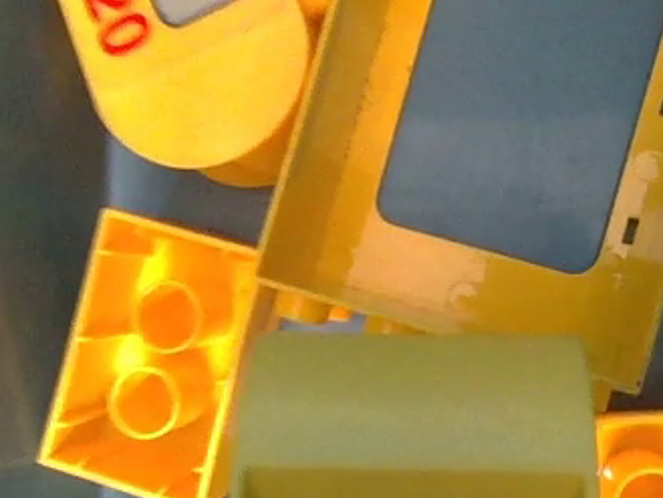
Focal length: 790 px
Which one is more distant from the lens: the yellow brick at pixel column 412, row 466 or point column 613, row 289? point column 613, row 289
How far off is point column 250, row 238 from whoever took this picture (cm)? 16.2 centimetres
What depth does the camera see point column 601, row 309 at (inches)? 5.6 inches
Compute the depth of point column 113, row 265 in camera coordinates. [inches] 5.8 inches
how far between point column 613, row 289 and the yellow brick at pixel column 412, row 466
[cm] 9.1 centimetres
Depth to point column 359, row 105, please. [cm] 14.6 centimetres
